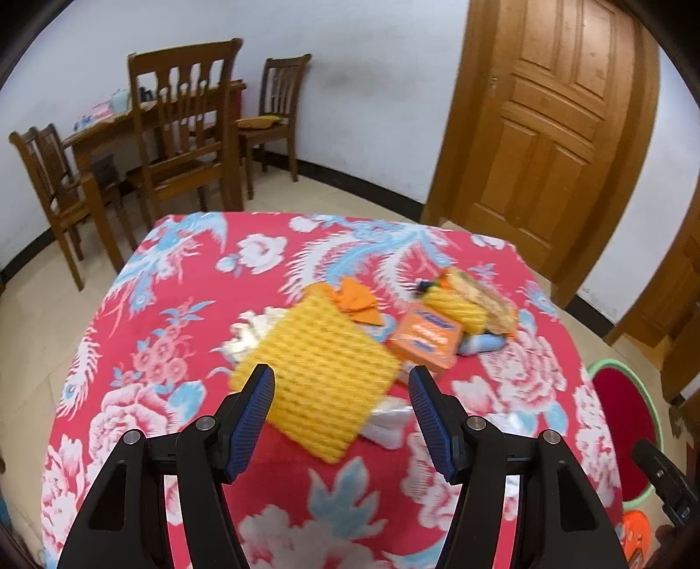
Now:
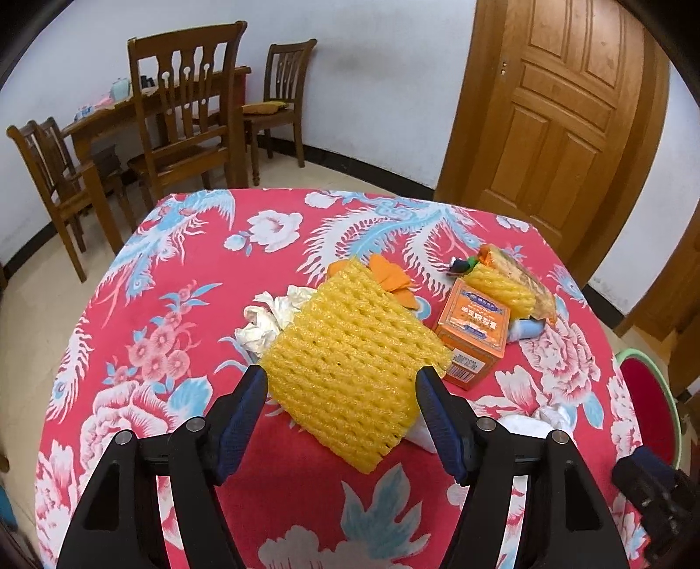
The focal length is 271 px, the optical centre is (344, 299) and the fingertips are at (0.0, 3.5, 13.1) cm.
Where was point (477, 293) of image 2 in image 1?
[431, 312]
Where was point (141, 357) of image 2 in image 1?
[144, 364]
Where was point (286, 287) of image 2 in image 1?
[265, 307]
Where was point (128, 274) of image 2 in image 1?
[131, 290]
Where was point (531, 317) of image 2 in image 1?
[488, 332]
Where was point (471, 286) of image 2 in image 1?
[427, 306]
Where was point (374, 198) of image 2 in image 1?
[353, 221]
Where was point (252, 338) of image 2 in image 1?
[236, 350]
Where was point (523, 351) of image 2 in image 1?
[483, 363]
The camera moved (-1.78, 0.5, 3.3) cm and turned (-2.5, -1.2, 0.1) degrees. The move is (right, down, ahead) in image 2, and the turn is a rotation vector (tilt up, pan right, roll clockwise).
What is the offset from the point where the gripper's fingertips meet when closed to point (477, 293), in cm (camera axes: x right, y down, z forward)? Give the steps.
Match in image 1: (431, 312)
Lens distortion: too large to triangulate
Estimated depth ≈ 16.5 cm
Right of the camera ≈ 8.9 cm
Down from the camera ≈ -0.4 cm
Offset = (right, down, depth) − fingertips = (8.9, -0.4, 16.5) − (0.0, 3.5, 13.1) = (8.9, -3.9, 3.4) cm
Between the fingers? no
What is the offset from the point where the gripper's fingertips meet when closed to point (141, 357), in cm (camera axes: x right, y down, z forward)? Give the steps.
Match in image 1: (144, 364)
Lens distortion: too large to triangulate
Estimated depth ≈ 15.6 cm
Right of the camera ≈ -15.1 cm
Down from the camera ≈ 4.3 cm
Offset = (right, down, depth) − fingertips = (-15.1, 4.3, 15.6) − (0.0, 3.5, 13.1) = (-15.1, 0.8, 2.5) cm
Between the fingers? no
